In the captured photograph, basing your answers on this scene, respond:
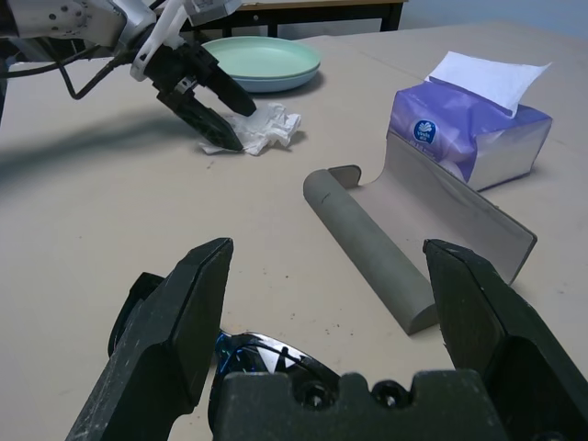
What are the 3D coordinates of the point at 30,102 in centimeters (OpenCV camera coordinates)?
(-31.8, -14.1, 43.7)

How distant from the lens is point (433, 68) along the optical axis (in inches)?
25.45

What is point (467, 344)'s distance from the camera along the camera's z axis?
9.0 centimetres

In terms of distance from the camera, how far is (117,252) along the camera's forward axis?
25.4cm

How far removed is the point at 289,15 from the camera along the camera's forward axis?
1161mm

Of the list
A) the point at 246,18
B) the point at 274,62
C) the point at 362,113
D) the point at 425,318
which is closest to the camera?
the point at 425,318

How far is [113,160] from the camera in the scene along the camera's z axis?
1.136 feet

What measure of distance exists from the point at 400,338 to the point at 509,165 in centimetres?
22.9

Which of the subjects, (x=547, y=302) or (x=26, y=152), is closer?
(x=547, y=302)

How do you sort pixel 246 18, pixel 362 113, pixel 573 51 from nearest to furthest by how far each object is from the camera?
pixel 362 113, pixel 573 51, pixel 246 18

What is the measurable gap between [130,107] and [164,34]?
0.149 metres

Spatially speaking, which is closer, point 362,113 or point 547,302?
point 547,302

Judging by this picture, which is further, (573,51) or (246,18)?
(246,18)

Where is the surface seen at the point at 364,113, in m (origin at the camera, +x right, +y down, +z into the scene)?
(0.095, -0.135, 0.468)

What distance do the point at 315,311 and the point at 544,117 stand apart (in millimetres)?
285

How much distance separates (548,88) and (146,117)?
2.037ft

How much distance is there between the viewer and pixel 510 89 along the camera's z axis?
0.323m

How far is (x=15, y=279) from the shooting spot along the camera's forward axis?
0.750 feet

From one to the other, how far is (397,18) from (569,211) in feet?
4.195

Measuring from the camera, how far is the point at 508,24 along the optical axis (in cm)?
102.1

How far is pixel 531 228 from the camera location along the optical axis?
30.2 centimetres

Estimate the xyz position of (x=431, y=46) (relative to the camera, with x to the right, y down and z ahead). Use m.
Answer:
(0.299, -0.366, 0.769)

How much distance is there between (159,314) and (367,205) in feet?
0.822
